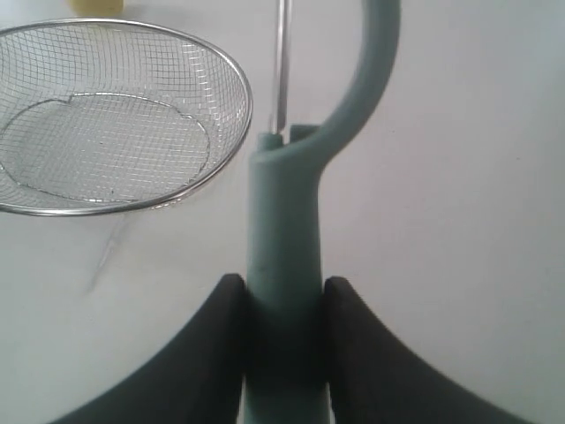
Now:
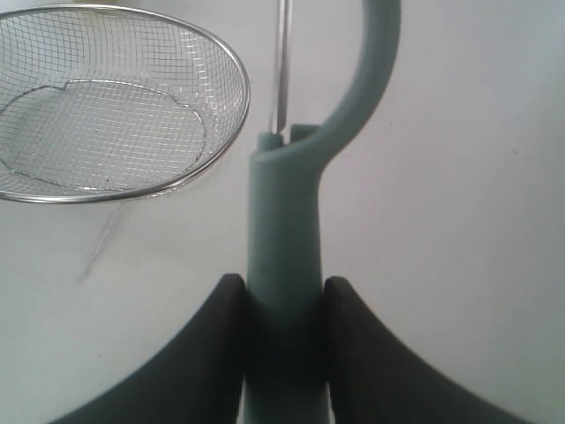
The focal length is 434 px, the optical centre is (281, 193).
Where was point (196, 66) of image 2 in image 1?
[199, 78]
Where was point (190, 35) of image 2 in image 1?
[192, 47]
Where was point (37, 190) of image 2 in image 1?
[42, 203]
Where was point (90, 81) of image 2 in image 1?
[94, 94]
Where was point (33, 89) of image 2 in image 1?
[38, 103]
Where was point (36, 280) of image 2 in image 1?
[42, 293]
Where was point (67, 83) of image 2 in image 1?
[72, 96]
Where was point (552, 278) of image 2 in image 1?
[559, 285]
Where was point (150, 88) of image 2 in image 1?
[154, 100]
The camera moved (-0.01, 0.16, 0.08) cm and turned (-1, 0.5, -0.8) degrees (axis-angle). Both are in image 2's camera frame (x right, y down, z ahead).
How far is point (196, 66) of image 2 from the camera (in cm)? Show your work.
Match in image 1: (199, 78)
Lens distortion: small
Without the rotation = (199, 78) rotated by (1, -0.5, 0.8) degrees = (196, 68)
Shift in y = 68 - 66 = 2 px, too small to triangulate
Estimated depth ≈ 41.2 cm
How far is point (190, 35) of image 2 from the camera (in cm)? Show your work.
Match in image 1: (192, 47)
Lens distortion: small
Without the rotation = (192, 47) rotated by (1, -0.5, 0.8) degrees = (190, 37)
Shift in y = 37 - 35 = 2 px, too small to triangulate
Estimated depth ≈ 40.1 cm
